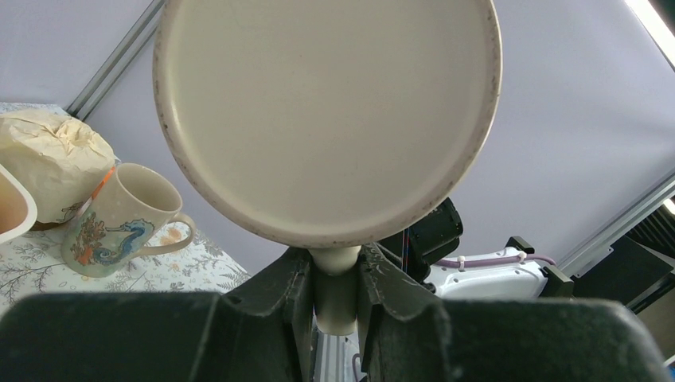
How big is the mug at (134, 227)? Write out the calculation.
Actual span: about 15.3 cm
Endpoints: (97, 276), (170, 183)
Span in pixels = sqrt((170 - 97)^2 + (276 - 183)^2) = 118 px
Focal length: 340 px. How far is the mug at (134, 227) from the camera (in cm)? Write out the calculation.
Distance from the camera = focal length * actual span / span in pixels = 340 * 15.3 / 118 = 44.1 cm
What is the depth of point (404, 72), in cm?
9.0
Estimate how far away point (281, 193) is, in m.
0.100
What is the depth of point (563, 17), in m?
0.684
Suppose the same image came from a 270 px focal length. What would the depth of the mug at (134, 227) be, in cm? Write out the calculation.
Distance from the camera = focal length * actual span / span in pixels = 270 * 15.3 / 118 = 35.0 cm
